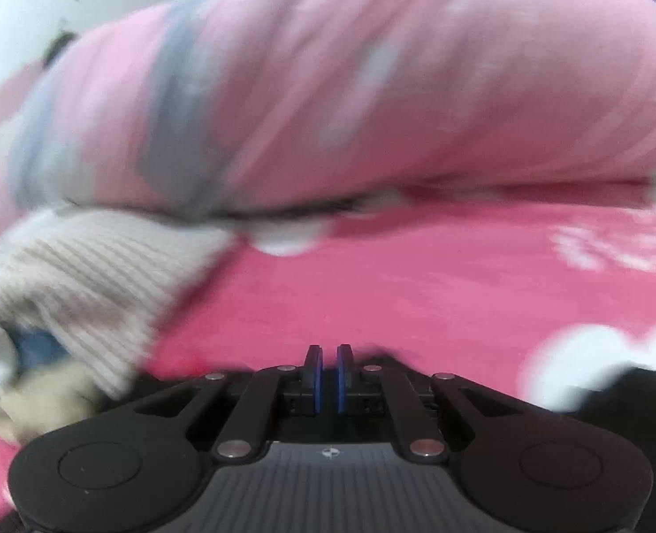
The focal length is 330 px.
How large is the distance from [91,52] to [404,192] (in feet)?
1.364

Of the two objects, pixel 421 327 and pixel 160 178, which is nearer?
pixel 421 327

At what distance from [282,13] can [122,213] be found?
0.277m

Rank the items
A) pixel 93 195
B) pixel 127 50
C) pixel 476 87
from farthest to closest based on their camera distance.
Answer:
1. pixel 93 195
2. pixel 127 50
3. pixel 476 87

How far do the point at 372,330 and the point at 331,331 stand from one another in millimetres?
35

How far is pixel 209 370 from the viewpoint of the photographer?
0.272 metres

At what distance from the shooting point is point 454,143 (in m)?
0.269

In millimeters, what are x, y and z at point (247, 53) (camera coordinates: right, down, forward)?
(-68, -179, 230)

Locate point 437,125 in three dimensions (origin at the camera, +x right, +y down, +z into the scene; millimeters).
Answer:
(92, -120, 253)

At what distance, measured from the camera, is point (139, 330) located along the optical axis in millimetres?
286

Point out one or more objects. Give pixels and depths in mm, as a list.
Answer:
- knit sweater (82,289): 238 mm

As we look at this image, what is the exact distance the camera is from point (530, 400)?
0.182 m

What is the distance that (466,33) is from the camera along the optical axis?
0.619 feet

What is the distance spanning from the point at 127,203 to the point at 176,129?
4.97 inches

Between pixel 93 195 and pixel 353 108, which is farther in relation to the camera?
pixel 93 195

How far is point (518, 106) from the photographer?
0.221m

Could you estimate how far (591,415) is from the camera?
0.506 ft

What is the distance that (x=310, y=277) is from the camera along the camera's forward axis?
1.069ft
